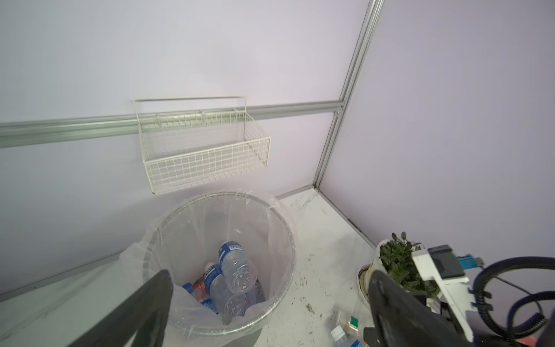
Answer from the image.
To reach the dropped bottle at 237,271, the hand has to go left.
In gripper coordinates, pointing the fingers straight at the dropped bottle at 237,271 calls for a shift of 7.3 cm left and 29.5 cm down.
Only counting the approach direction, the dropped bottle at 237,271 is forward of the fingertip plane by 23.3 cm.
